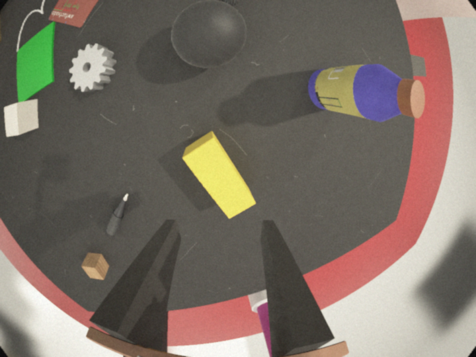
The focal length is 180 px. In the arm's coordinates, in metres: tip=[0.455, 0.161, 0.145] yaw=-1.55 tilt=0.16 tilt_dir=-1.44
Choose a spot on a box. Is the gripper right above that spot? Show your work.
Box: pixel (218, 174)
Going straight down, the gripper lands at: (211, 174)
Gap right in the picture ~ 0.007 m
Gap up in the picture ~ -0.002 m
Picture right, in the arm's axes = (cos(yaw), sin(yaw)) = (cos(-1.55), sin(-1.55)) = (0.021, -1.000)
Picture up, in the arm's axes = (-sin(yaw), cos(yaw)) = (1.000, 0.021)
Move = gap right * picture right + gap up * picture up = 0.007 * (0.021, -1.000) + (-0.002) * (1.000, 0.021) = (-0.002, -0.007) m
Goal = tip + move = (0.455, 0.161) + (-0.002, -0.007) = (0.453, 0.154) m
Distance to move = sqrt((-0.002)**2 + (-0.007)**2) = 0.007 m
Lined up (within 0.02 m)? 0.007 < 0.02, so yes
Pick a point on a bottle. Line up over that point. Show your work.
Bottle: pixel (366, 92)
Going straight down, the gripper lands at: (211, 174)
Gap right in the picture ~ 0.122 m
Gap up in the picture ~ 0.087 m
Picture right, in the arm's axes = (cos(yaw), sin(yaw)) = (cos(-1.55), sin(-1.55)) = (0.021, -1.000)
Picture up, in the arm's axes = (-sin(yaw), cos(yaw)) = (1.000, 0.021)
Move = gap right * picture right + gap up * picture up = 0.122 * (0.021, -1.000) + 0.087 * (1.000, 0.021) = (0.090, -0.120) m
Goal = tip + move = (0.455, 0.161) + (0.090, -0.120) = (0.545, 0.041) m
Distance to move = sqrt(0.090**2 + (-0.120)**2) = 0.150 m
Lined up already (within 0.02 m)? 0.150 >= 0.02, so no
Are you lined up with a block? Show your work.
Block: pixel (95, 266)
Going straight down, the gripper lands at: (211, 174)
Gap right in the picture ~ -0.218 m
Gap up in the picture ~ -0.155 m
Picture right, in the arm's axes = (cos(yaw), sin(yaw)) = (cos(-1.55), sin(-1.55)) = (0.021, -1.000)
Picture up, in the arm's axes = (-sin(yaw), cos(yaw)) = (1.000, 0.021)
Move = gap right * picture right + gap up * picture up = -0.218 * (0.021, -1.000) + (-0.155) * (1.000, 0.021) = (-0.160, 0.215) m
Goal = tip + move = (0.455, 0.161) + (-0.160, 0.215) = (0.295, 0.376) m
Distance to move = sqrt((-0.160)**2 + 0.215**2) = 0.268 m
Lined up (within 0.02 m)? 0.268 >= 0.02, so no
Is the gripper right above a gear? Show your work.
Gear: pixel (96, 69)
Going straight down, the gripper lands at: (211, 174)
Gap right in the picture ~ -0.117 m
Gap up in the picture ~ 0.119 m
Picture right, in the arm's axes = (cos(yaw), sin(yaw)) = (cos(-1.55), sin(-1.55)) = (0.021, -1.000)
Picture up, in the arm's axes = (-sin(yaw), cos(yaw)) = (1.000, 0.021)
Move = gap right * picture right + gap up * picture up = -0.117 * (0.021, -1.000) + 0.119 * (1.000, 0.021) = (0.117, 0.119) m
Goal = tip + move = (0.455, 0.161) + (0.117, 0.119) = (0.572, 0.280) m
Distance to move = sqrt(0.117**2 + 0.119**2) = 0.167 m
Lined up (within 0.02 m)? 0.167 >= 0.02, so no
